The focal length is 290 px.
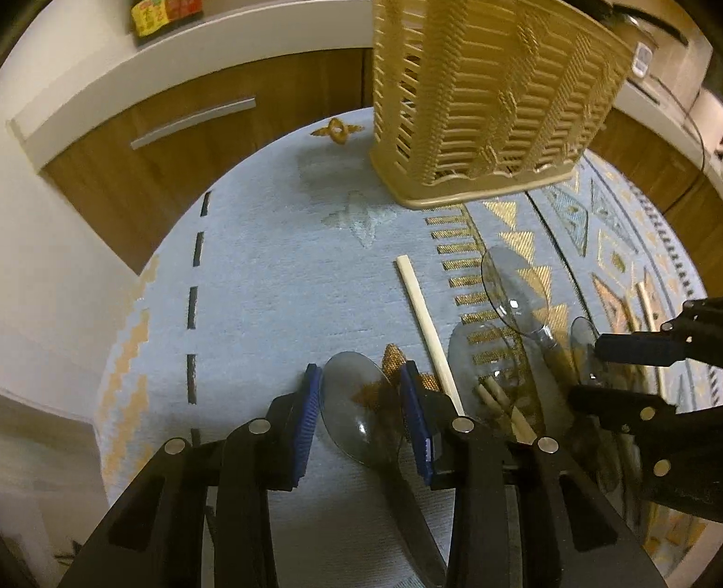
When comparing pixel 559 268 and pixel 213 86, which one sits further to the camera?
pixel 213 86

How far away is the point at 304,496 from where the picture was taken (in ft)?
0.331

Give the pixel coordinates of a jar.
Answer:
[161,10]

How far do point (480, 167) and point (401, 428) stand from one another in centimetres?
14.8

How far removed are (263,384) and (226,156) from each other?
25.4cm

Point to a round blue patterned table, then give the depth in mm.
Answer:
(270, 280), 148 mm

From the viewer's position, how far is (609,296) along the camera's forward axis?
5.60 inches

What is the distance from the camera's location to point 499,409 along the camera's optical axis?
11.6 centimetres

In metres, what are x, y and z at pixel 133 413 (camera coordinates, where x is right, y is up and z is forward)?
(-0.128, -0.066, 0.113)

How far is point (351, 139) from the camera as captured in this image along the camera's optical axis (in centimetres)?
20.2

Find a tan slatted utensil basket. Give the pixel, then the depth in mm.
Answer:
(480, 94), 102 mm

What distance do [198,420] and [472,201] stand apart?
0.205 meters

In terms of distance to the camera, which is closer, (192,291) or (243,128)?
(192,291)

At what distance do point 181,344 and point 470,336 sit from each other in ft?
0.495

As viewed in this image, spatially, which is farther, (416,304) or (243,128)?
(243,128)

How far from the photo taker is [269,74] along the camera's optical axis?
189 mm

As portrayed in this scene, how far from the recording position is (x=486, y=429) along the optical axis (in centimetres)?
7.4

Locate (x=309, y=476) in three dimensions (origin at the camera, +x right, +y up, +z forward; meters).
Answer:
(-0.023, -0.079, 0.105)

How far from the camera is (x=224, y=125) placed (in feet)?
0.738

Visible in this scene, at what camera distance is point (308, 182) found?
0.181 meters
